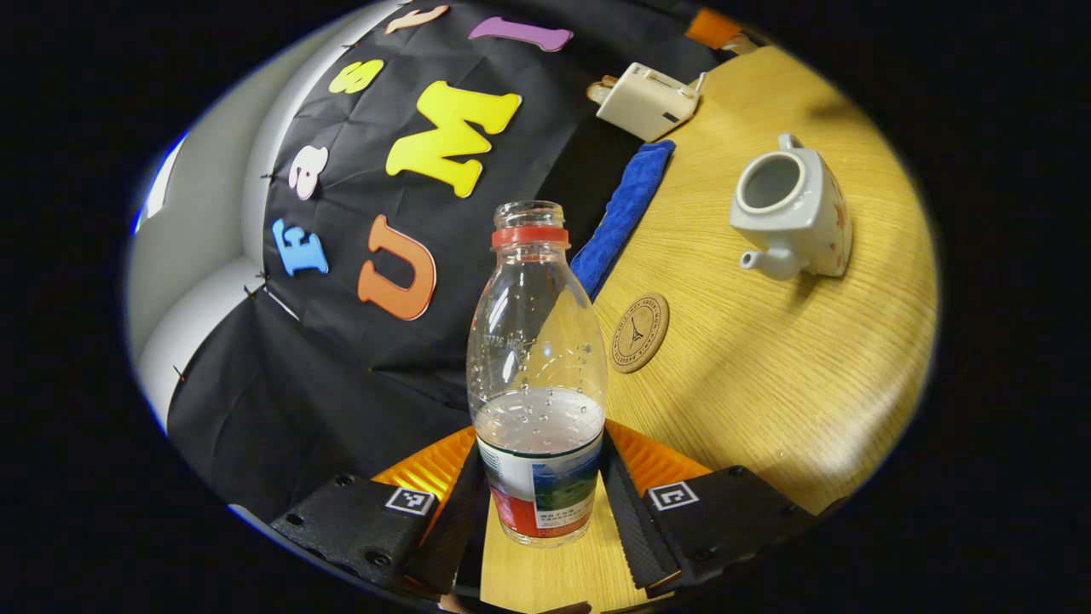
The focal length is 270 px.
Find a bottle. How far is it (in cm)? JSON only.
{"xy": [535, 352], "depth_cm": 8.9}
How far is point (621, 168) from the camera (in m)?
0.535
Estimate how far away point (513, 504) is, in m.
0.090
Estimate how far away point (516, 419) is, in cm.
8.9
